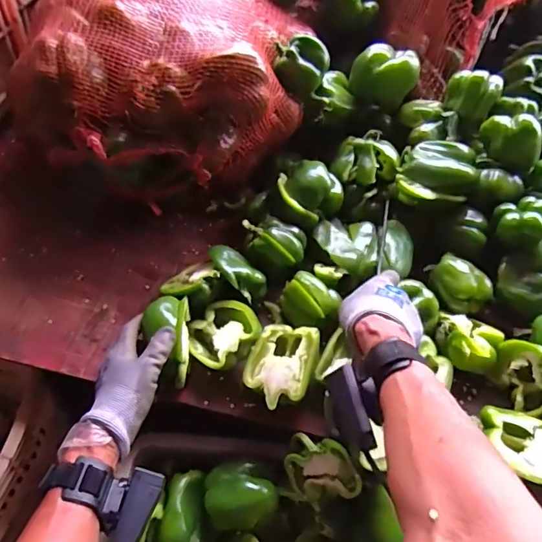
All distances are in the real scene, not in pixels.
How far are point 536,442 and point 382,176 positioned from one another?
378 millimetres

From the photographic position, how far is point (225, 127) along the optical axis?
58.4 cm

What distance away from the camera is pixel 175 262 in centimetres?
67.3

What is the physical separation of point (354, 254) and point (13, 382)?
597 mm

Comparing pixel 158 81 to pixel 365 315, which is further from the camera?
pixel 158 81

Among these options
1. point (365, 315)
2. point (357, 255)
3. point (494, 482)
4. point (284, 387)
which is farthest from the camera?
point (357, 255)

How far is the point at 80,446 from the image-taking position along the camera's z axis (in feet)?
1.328

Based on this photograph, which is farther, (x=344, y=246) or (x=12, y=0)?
(x=12, y=0)

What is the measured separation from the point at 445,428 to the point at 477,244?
1.239ft

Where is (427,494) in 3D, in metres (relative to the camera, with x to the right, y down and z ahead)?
(0.093, 0.133, 0.279)

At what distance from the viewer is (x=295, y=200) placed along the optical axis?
62.1 cm

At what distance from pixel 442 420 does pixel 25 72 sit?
78.6 centimetres

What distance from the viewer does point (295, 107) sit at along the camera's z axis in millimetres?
635

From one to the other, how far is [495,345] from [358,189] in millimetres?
269

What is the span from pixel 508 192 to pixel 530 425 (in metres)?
0.294

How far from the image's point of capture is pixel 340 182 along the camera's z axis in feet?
2.137

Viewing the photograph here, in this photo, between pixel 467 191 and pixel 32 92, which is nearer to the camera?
pixel 467 191

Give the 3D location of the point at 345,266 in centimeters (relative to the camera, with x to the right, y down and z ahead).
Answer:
(9.5, -0.6, 59.9)

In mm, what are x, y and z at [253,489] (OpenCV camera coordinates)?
(-19, 239, 513)

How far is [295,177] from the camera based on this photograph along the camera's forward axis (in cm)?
62.2

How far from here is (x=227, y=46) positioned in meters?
0.569

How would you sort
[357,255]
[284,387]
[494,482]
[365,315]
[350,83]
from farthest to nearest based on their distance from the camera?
[350,83]
[357,255]
[284,387]
[365,315]
[494,482]

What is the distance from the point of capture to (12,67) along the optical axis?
28.80 inches
